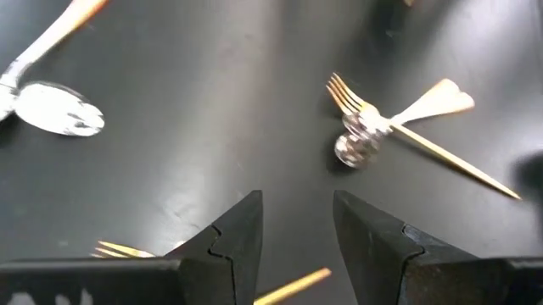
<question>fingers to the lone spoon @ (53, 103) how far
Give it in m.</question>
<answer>About 0.249 m.</answer>
